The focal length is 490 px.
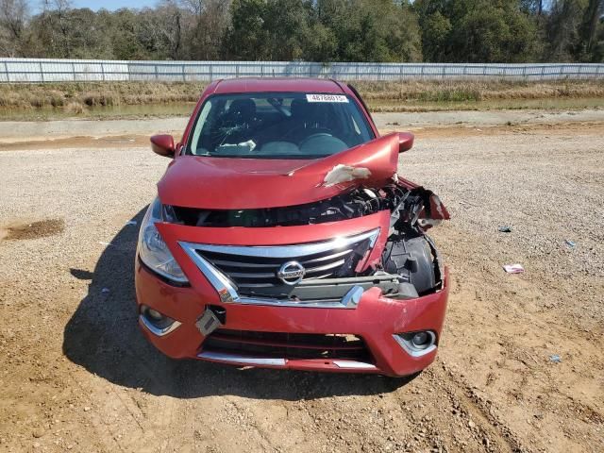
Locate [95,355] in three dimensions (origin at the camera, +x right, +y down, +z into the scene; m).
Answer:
(-1.39, 0.87, 3.33)

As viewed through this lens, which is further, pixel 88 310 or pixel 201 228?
pixel 88 310

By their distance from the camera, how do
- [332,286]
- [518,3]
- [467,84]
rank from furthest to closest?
[518,3]
[467,84]
[332,286]

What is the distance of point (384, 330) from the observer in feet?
8.73

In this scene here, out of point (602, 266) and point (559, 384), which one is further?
point (602, 266)

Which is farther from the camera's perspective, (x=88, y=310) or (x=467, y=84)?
(x=467, y=84)

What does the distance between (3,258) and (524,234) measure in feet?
18.5

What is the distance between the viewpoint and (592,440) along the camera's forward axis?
2668 mm

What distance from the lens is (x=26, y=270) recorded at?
15.1 ft

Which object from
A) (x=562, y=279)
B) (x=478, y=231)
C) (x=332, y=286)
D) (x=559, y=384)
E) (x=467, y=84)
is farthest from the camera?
(x=467, y=84)

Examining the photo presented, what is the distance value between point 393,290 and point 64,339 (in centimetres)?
238

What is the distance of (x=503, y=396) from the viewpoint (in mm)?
2992

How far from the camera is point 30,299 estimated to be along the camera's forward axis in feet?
13.4

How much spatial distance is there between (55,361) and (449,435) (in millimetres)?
2511

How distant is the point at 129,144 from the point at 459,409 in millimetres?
11972

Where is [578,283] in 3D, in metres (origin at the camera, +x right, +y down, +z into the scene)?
(2.55, 0.53, 4.55)

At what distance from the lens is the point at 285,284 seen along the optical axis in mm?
2600

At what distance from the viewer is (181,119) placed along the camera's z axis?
18969 mm

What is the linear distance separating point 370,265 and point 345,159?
2.54ft

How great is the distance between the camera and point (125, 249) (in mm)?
5152

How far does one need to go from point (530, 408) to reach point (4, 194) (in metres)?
7.40

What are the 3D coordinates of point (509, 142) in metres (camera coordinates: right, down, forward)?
(5.58, -2.28, 13.27)

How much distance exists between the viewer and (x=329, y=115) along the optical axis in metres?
4.49
